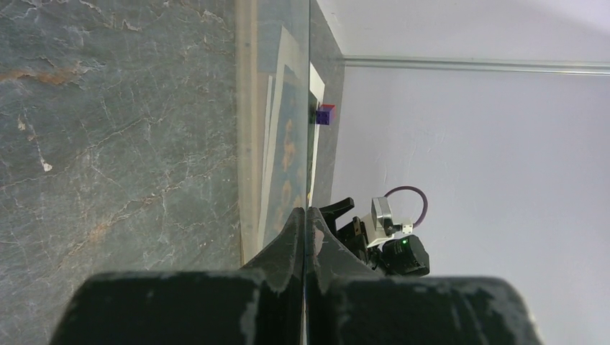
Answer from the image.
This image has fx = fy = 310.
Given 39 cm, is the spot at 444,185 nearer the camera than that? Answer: no
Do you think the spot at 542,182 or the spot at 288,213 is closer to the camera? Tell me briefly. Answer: The closer one is the spot at 288,213.
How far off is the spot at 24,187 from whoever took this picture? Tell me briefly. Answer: Roughly 16.3 cm.
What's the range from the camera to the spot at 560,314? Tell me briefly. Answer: Around 91.4 cm.
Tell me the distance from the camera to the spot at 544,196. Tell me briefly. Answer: That's 90.6 cm.
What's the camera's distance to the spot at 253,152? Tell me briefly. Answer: I'd say 40.0 cm.
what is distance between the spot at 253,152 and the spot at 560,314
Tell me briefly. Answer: ~106.1 cm
